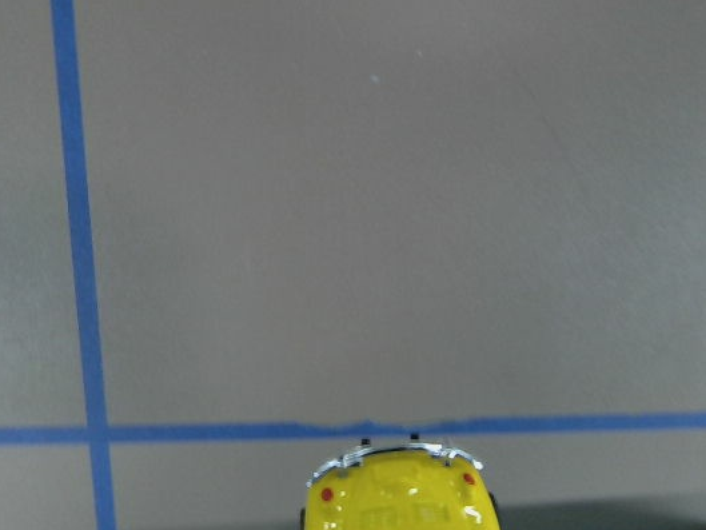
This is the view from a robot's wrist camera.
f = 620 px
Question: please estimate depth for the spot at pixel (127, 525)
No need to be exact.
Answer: about 0.33 m

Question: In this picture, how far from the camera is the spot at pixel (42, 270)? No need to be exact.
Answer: about 0.30 m

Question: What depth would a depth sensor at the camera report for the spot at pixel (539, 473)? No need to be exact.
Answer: about 0.34 m

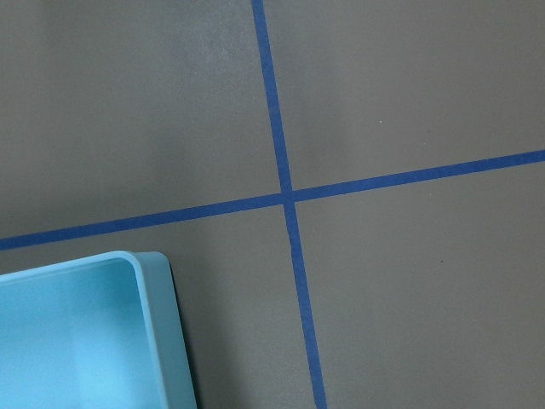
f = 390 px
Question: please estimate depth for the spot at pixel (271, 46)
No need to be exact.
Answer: about 0.35 m

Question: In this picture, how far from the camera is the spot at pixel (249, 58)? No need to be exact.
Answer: about 0.35 m

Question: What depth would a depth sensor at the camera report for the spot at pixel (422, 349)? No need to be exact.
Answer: about 0.35 m

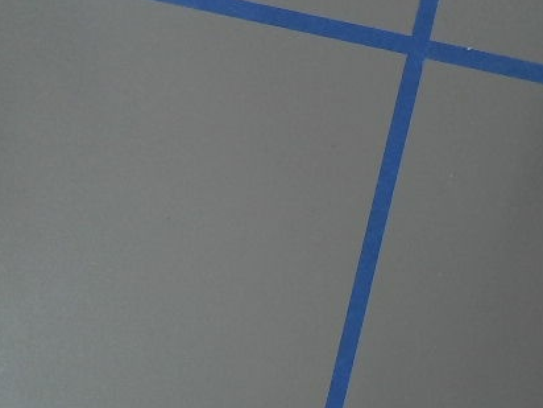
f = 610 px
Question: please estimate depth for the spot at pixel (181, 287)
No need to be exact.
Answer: about 0.34 m

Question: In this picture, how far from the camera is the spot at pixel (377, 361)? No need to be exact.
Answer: about 0.35 m

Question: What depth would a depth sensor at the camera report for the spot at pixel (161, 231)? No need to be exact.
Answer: about 0.34 m

